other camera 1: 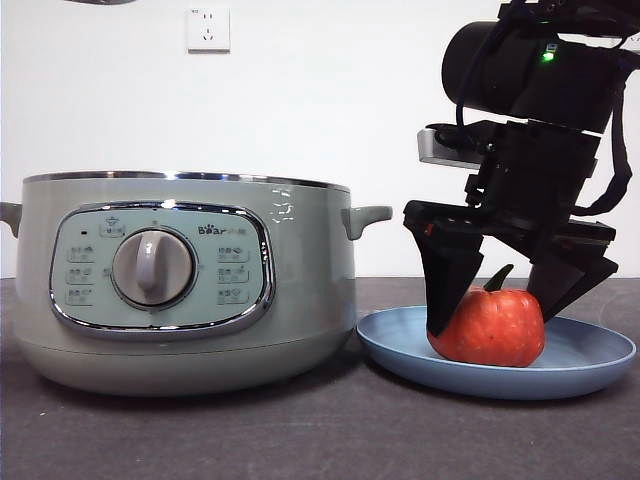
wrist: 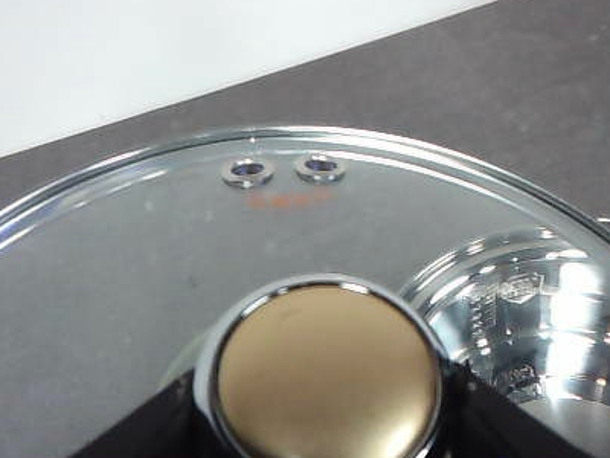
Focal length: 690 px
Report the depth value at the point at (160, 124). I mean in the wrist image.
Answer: It's about 0.826 m away.
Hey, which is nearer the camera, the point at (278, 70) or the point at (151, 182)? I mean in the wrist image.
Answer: the point at (151, 182)
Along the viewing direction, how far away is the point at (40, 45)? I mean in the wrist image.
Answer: 0.750 m.
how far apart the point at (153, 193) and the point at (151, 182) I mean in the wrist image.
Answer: It's about 0.004 m.
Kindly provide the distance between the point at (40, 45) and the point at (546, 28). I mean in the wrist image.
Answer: Around 0.574 m.
